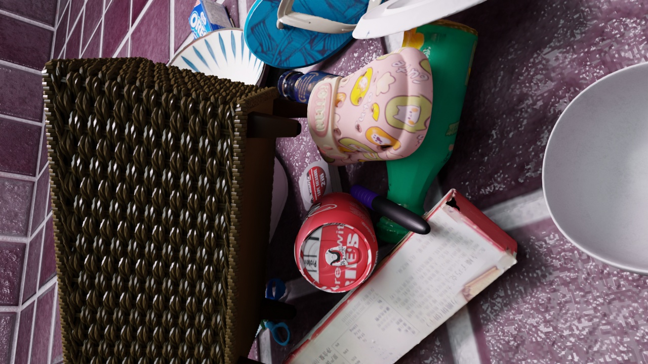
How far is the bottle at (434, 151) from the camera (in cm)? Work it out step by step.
Opposite edges: (430, 22), (401, 238)
Physical size parallel to the image plane ≈ 21.0 cm
Apparent size = √((430 - 401)² + (238 - 22)²) = 218 px
Focal length ≈ 460 px
Distance = focal length · physical size / apparent size = 460 · 21.0 / 218 = 44.3 cm
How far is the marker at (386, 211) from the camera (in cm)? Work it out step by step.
Opposite edges: (350, 189), (430, 231)
Physical size parallel to the image plane ≈ 8.2 cm
Apparent size = √((430 - 350)² + (231 - 189)²) = 90 px
Distance = focal length · physical size / apparent size = 460 · 8.2 / 90 = 41.9 cm
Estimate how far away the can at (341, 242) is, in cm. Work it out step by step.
Opposite edges: (337, 192), (337, 293)
Physical size parallel to the image plane ≈ 10.1 cm
Apparent size = 293 - 192 = 101 px
Distance = focal length · physical size / apparent size = 460 · 10.1 / 101 = 46.0 cm
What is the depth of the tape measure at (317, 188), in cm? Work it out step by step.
Opposite edges: (299, 191), (338, 168)
Physical size parallel to the image plane ≈ 5.6 cm
Apparent size = √((338 - 299)² + (191 - 168)²) = 45 px
Distance = focal length · physical size / apparent size = 460 · 5.6 / 45 = 57.2 cm
